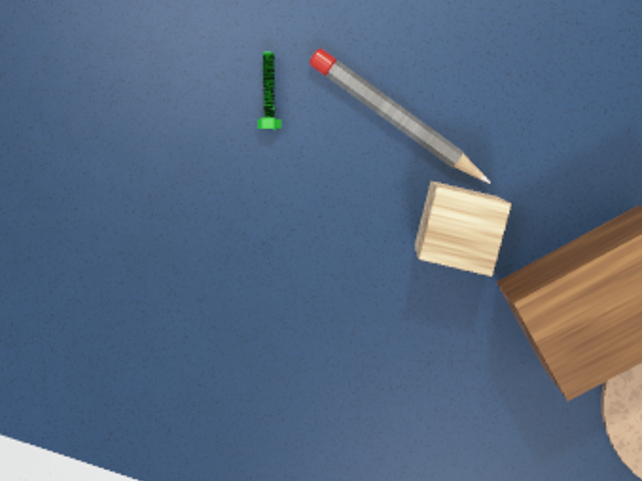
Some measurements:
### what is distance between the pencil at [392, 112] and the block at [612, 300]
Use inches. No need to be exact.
Around 5 inches

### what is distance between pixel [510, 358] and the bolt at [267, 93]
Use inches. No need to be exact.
Around 7 inches

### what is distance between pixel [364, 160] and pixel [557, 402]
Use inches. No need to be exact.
Around 6 inches

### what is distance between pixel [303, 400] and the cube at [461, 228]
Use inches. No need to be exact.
Around 5 inches

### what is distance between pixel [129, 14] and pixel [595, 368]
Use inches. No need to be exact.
Around 10 inches

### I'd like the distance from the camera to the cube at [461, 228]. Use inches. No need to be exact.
Around 11 inches

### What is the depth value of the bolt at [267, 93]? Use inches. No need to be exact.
Around 12 inches

